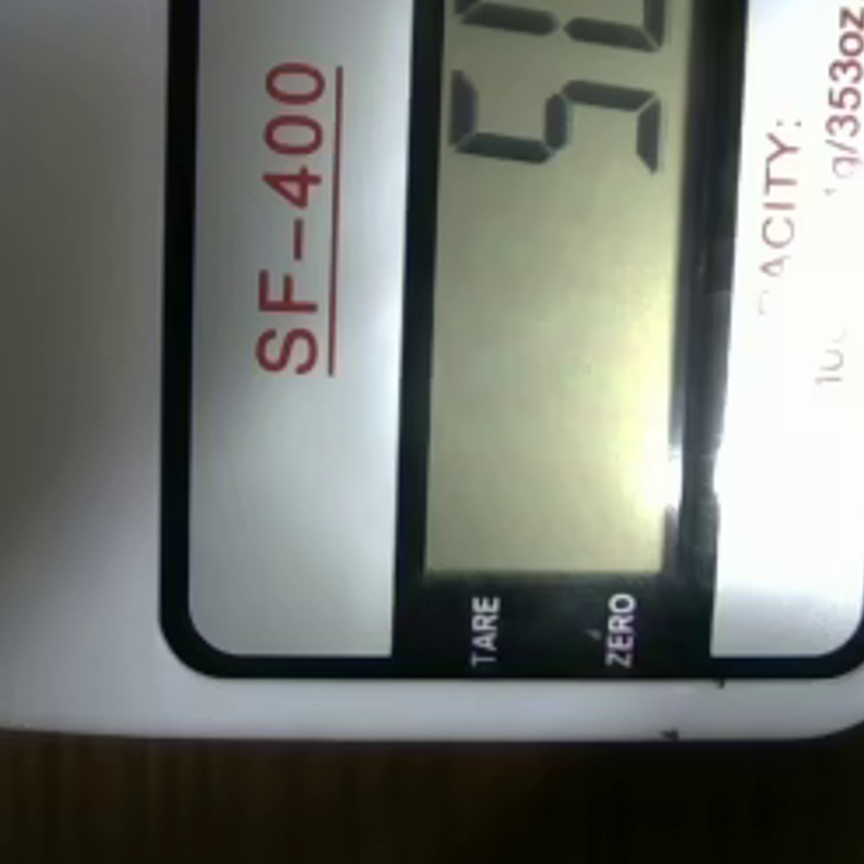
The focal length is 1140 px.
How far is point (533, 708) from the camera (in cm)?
9.0
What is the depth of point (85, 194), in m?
0.085
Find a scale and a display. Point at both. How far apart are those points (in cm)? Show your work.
Scale: pixel (334, 351), depth ≈ 8.7 cm
Display: pixel (554, 473), depth ≈ 8.9 cm
Difference in the image plane ≈ 1.9 cm
Depth difference = 8.9 - 8.7 = 0.2 cm
Total distance = √(difference in the image plane² + depth difference²) = √(1.9² + 0.2²) = 1.9 cm
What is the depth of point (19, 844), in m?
0.107
